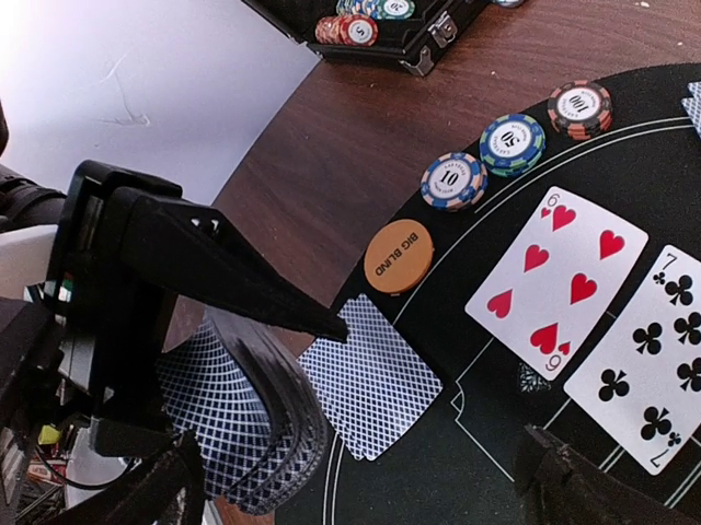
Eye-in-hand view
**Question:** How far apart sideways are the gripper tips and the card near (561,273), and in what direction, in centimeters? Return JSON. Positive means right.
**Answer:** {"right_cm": 9.8}

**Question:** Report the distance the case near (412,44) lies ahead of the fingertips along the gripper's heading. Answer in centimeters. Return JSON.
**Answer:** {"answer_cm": 25.1}

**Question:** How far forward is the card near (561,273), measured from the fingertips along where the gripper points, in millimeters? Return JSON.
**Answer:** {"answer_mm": 83}

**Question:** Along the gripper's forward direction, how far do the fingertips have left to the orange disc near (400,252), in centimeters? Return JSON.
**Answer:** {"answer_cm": 14.7}

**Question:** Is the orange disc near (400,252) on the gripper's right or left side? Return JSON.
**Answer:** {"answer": "right"}

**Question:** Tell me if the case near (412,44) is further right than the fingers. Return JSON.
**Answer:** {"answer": true}

